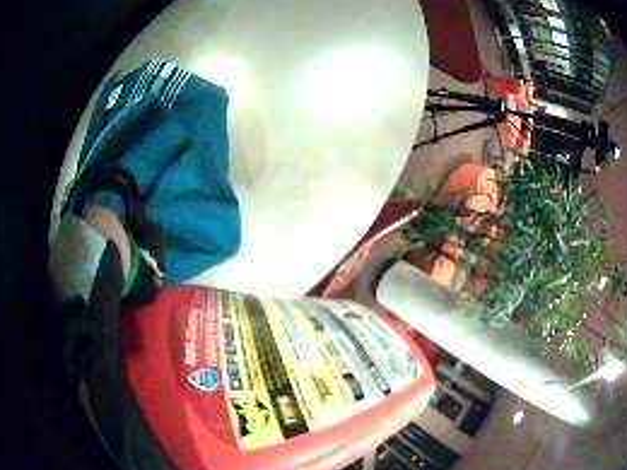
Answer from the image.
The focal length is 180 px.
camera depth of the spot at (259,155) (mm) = 223
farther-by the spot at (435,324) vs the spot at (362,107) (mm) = 766
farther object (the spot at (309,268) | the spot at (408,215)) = spot at (408,215)
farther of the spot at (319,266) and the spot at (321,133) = spot at (319,266)
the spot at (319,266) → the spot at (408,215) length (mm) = 251
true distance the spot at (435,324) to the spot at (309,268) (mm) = 1252
